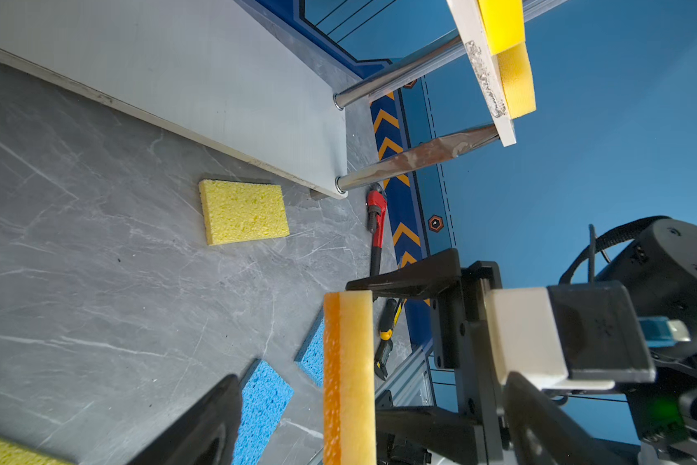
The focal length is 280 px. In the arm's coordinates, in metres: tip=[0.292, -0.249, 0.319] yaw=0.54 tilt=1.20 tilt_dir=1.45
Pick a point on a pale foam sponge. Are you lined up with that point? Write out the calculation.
Pale foam sponge: at (349, 387)
Spot straight below the gripper: (90, 362)
Gap right in the picture ≈ 0.015 m
Gap up in the picture ≈ -0.003 m
Picture right, in the arm's axes = (cos(yaw), sin(yaw)) = (cos(0.54), sin(0.54)) = (0.858, 0.514)
Picture up, in the arm's axes = (-sin(yaw), cos(yaw)) = (-0.514, 0.858)
Move = gap right * picture right + gap up * picture up = 0.015 * (0.858, 0.514) + (-0.003) * (-0.514, 0.858) = (0.014, 0.005) m
Target = tip + move = (0.292, -0.249) + (0.014, 0.005) = (0.306, -0.244) m
Distance to move = sqrt(0.014^2 + 0.005^2) = 0.015 m
Lined up (within 0.02 m)? 0.015 < 0.02, so yes
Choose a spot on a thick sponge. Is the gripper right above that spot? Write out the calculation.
Thick sponge: at (513, 59)
Spot straight below the gripper: (90, 362)
Gap right in the picture ≈ 0.163 m
Gap up in the picture ≈ 0.270 m
Picture right, in the arm's axes = (cos(yaw), sin(yaw)) = (cos(0.54), sin(0.54)) = (0.858, 0.514)
Picture up, in the arm's axes = (-sin(yaw), cos(yaw)) = (-0.514, 0.858)
Move = gap right * picture right + gap up * picture up = 0.163 * (0.858, 0.514) + 0.270 * (-0.514, 0.858) = (0.001, 0.315) m
Target = tip + move = (0.292, -0.249) + (0.001, 0.315) = (0.293, 0.066) m
Distance to move = sqrt(0.001^2 + 0.315^2) = 0.315 m
Lined up (within 0.02 m)? 0.315 >= 0.02, so no
